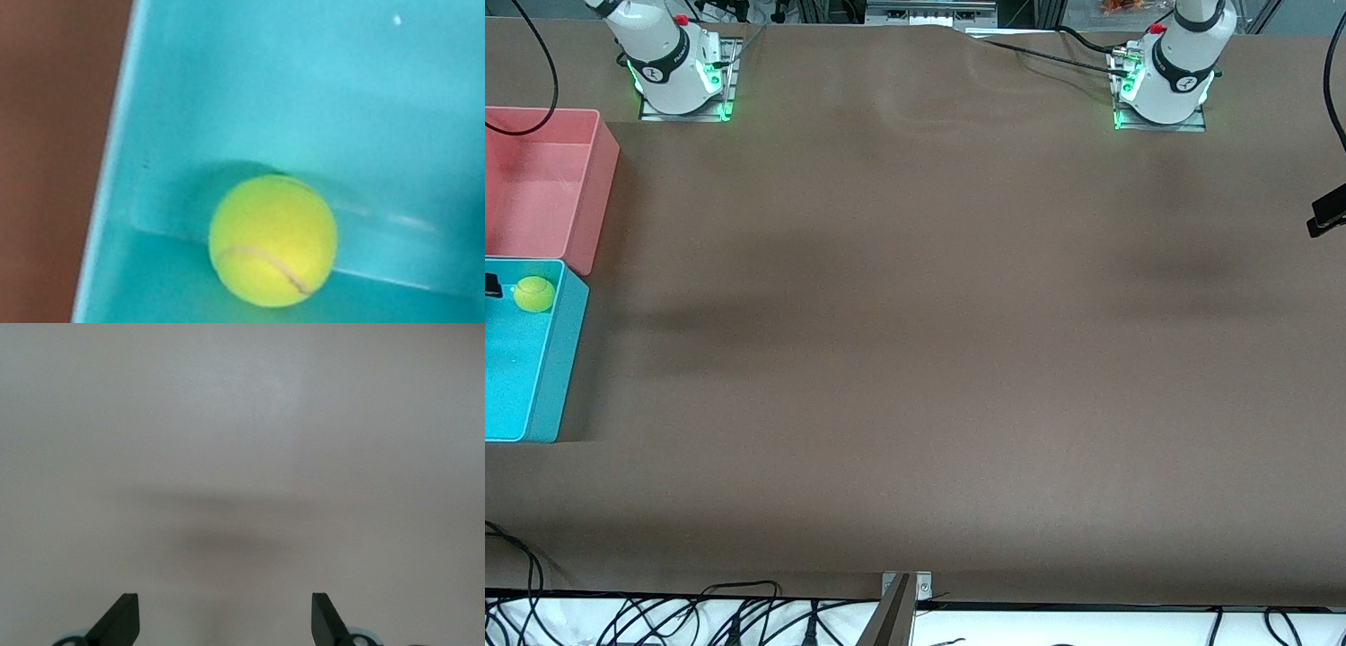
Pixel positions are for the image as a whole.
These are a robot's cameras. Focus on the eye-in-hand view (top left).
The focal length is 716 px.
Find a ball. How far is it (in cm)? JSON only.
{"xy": [275, 242], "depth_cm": 34.4}
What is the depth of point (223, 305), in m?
0.371
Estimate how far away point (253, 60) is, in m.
0.370
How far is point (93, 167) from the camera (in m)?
0.390
